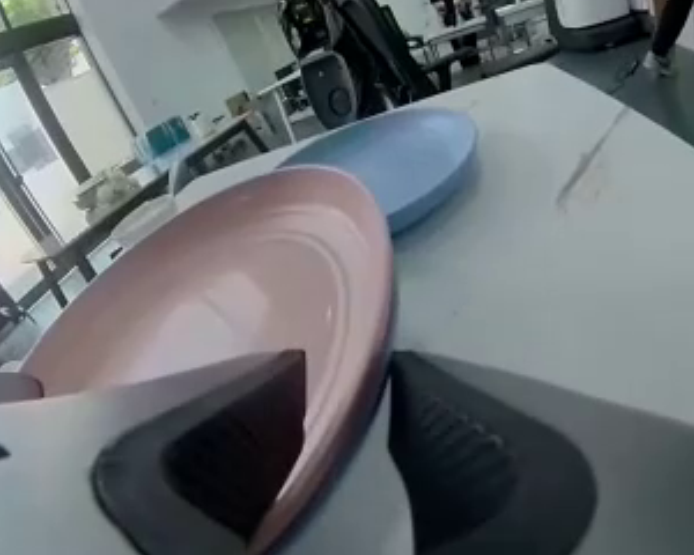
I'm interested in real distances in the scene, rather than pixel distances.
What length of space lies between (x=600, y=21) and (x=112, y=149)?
17.865ft

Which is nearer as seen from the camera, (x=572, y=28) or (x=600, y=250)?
(x=600, y=250)

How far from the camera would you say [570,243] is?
0.196m

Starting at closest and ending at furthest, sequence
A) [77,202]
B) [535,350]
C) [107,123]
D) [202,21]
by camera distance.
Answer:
[535,350] → [77,202] → [107,123] → [202,21]

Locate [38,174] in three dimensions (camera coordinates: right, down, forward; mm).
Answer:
(-3369, -915, 2970)

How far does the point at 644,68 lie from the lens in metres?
1.661

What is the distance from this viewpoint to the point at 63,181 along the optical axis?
10.584 feet

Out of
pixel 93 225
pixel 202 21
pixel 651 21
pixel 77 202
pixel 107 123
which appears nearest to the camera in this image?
pixel 93 225

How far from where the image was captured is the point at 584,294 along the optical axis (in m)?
0.170

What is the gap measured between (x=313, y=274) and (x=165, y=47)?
5.584 m

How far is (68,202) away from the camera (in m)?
3.297

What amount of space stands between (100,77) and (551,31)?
5295 millimetres

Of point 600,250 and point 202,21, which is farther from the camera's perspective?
point 202,21

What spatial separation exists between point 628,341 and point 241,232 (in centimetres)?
20.6

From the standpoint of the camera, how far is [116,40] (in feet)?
10.854

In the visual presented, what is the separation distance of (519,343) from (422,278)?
78 mm

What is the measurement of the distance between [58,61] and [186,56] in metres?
1.899

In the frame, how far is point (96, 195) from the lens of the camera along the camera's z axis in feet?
4.044

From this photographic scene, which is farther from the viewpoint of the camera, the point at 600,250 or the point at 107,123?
the point at 107,123

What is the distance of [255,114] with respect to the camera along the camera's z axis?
15.919ft

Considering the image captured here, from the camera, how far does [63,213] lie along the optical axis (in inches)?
128.57

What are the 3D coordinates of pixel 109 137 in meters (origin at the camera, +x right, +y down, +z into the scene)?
(-3.015, -1.606, 3.659)

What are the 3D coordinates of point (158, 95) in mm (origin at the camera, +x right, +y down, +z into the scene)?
(-2604, -2336, 3958)
